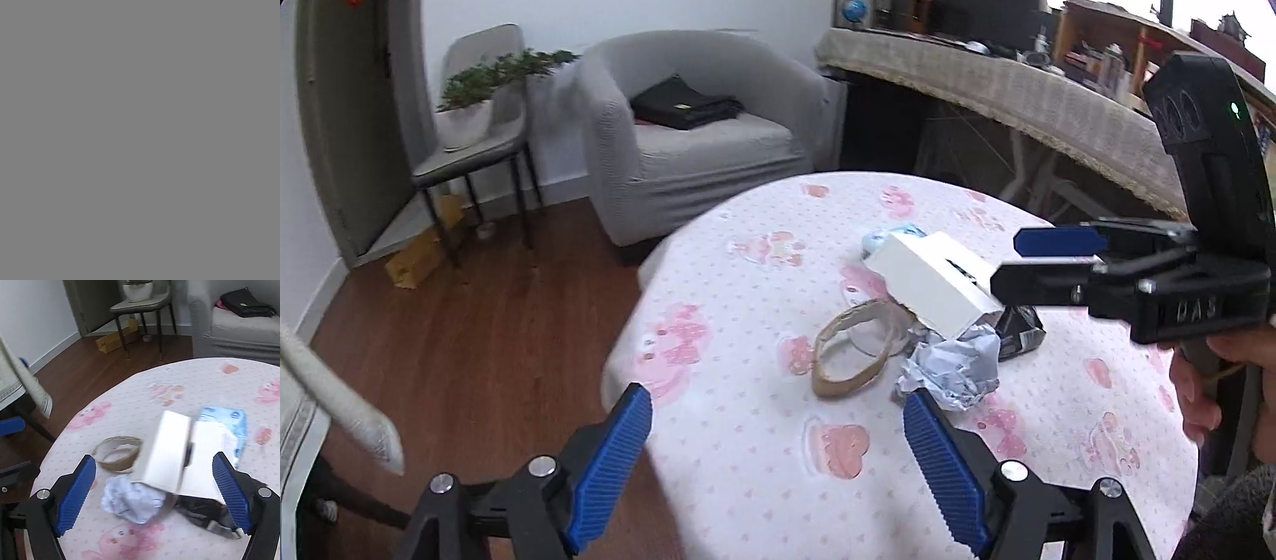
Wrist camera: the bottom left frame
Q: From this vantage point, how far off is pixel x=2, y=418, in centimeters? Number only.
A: 104.5
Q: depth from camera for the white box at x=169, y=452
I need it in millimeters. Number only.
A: 154
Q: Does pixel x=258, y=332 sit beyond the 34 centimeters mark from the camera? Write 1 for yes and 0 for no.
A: 1
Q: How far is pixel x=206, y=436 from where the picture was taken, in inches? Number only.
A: 6.3
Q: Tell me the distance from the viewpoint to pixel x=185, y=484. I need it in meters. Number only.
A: 0.137
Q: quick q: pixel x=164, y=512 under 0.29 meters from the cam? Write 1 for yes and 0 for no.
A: 1
